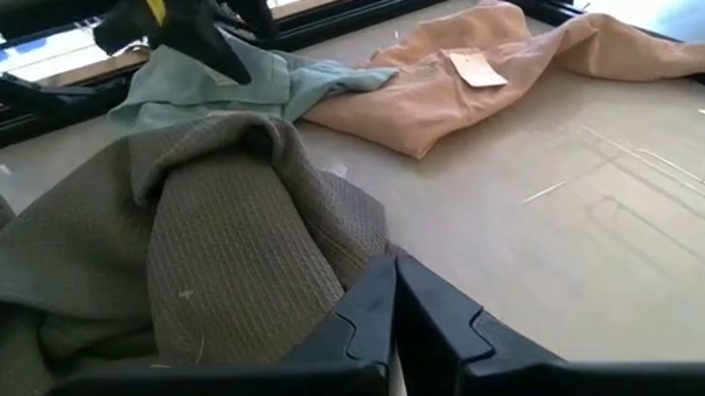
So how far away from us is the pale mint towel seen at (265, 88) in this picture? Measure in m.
Roughly 0.386 metres

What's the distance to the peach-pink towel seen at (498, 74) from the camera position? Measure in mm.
Roughly 364 millimetres

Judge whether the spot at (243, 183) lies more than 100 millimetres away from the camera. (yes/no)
Yes

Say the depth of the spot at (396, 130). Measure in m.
Roughly 0.333 metres

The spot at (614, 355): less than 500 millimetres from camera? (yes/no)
Yes

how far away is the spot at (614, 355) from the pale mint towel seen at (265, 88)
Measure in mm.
Roughly 317 millimetres

